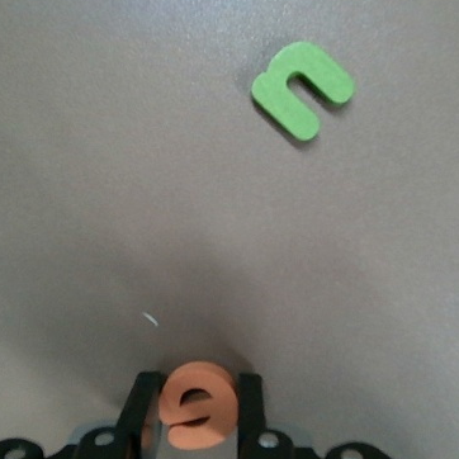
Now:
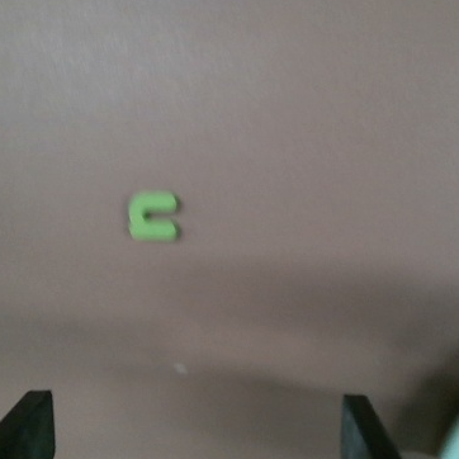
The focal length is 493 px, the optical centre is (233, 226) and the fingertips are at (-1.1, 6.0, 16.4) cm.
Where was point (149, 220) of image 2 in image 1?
[293, 90]
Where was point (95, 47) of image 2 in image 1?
out of view
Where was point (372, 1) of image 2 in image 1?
out of view
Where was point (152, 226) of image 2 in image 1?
[289, 102]
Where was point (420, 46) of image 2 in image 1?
out of view
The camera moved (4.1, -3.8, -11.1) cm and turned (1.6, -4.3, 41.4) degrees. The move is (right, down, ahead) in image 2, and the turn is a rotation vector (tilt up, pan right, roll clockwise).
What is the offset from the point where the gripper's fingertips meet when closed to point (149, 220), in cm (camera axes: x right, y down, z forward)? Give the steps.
In image 1: (293, 90)
Lens distortion: small
With the camera's turn undone = (293, 90) rotated by (-1.6, 4.3, -41.4) degrees = (227, 85)
Disparity in y = 85 - 220 = -135 px
Pixels from centre = 85 - 226 = -141 px
Depth = (focal length · move down - pixels from centre · move ahead) / disparity = (493 · (-3.8) - (-141) · (-11.1)) / (-135) = (-1873.4 - 1565.1) / (-135) = -3438.5 / (-135) = 25.5 cm
Right of the camera = (x - centre x) · depth / focal length = (149 - 233) · 25.5 / 493 = -4.3 cm
Down from the camera = (y - centre y) · depth / focal length = (220 - 226) · 25.5 / 493 = -0.3 cm
Offset = (right, down, depth) - fingertips = (-4.3, -0.3, 25.5) - (-1.1, 6.0, 16.4) = (-3.2, -6.3, 9.1) cm
Between the fingers? no
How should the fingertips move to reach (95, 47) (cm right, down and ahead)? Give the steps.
In image 1: out of view, so can't triangulate
Depth by eye ≈ 25.0 cm
Right of the camera ≈ -7.1 cm
Down from the camera ≈ -9.2 cm
Offset = (right, down, depth) - fingertips = (-7.1, -9.2, 25.0) - (-1.1, 6.0, 16.4) = (-6.0, -15.2, 8.6) cm
Between the fingers? no
